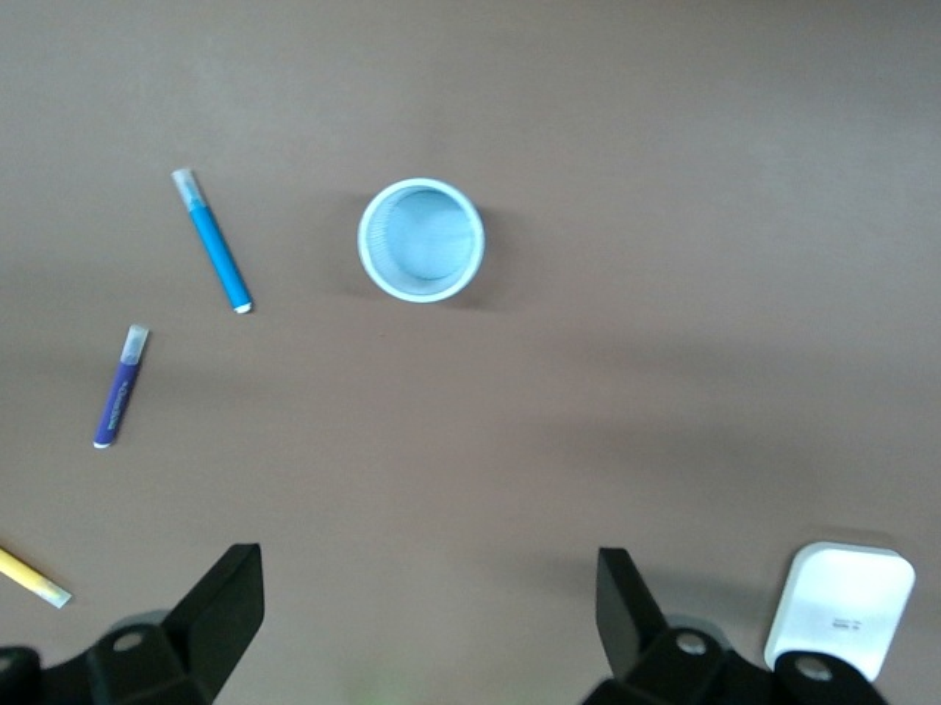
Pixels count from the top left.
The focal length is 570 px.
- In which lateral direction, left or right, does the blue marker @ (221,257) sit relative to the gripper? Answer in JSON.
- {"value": "left"}
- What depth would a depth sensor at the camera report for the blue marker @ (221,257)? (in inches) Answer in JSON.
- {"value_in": 20.1}
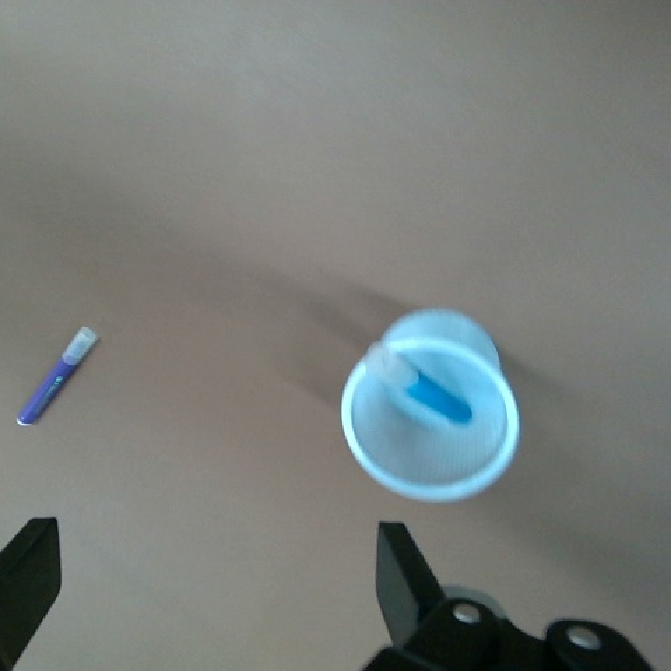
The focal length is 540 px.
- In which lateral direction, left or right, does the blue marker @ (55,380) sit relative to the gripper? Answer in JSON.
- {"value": "left"}
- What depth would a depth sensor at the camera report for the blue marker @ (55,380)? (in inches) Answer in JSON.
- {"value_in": 19.4}
